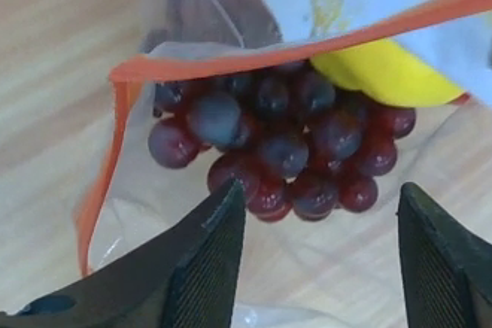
> Is less or more of the yellow fruit near 409,82 found on the photo's left half than on its right half?
A: less
B: more
A
> One statement says the yellow fruit near 409,82 is right of the image centre; another says it is left. Which should be accepted, the first or the second?
A: the second
B: the first
B
